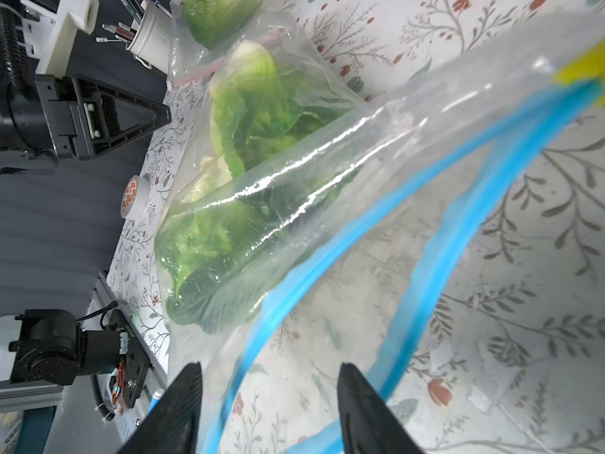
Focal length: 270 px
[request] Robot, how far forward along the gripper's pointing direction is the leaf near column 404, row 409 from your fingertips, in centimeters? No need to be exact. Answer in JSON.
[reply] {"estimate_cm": 4}
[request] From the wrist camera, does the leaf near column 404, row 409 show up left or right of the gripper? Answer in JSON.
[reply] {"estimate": "right"}
